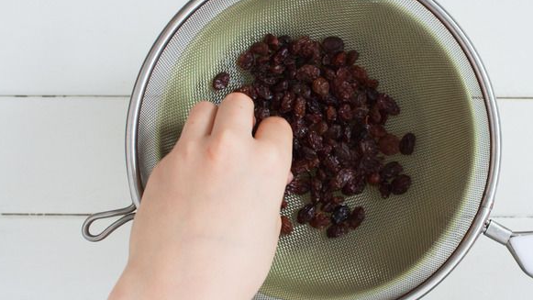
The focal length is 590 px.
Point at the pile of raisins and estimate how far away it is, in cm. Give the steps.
Pixel: (327, 126)
Endpoints: (272, 34), (363, 219)
Span in pixels = sqrt((363 - 272)^2 + (219 - 34)^2) = 206 px
Real span ≈ 12.4 cm
Depth = focal length * real span / span in pixels = 590 * 12.4 / 206 = 35.5 cm
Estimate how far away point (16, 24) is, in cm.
39.6
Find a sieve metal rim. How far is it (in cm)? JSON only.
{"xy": [426, 4], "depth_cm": 31.6}
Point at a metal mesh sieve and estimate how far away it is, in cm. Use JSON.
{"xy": [399, 70], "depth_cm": 35.5}
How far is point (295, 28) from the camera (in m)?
0.356
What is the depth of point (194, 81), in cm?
34.5
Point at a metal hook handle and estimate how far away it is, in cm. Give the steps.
Pixel: (111, 227)
Endpoints: (83, 234), (135, 209)
Span in pixels = sqrt((135 - 83)^2 + (234 - 209)^2) = 58 px
Real span ≈ 3.1 cm
Depth = focal length * real span / span in pixels = 590 * 3.1 / 58 = 31.5 cm
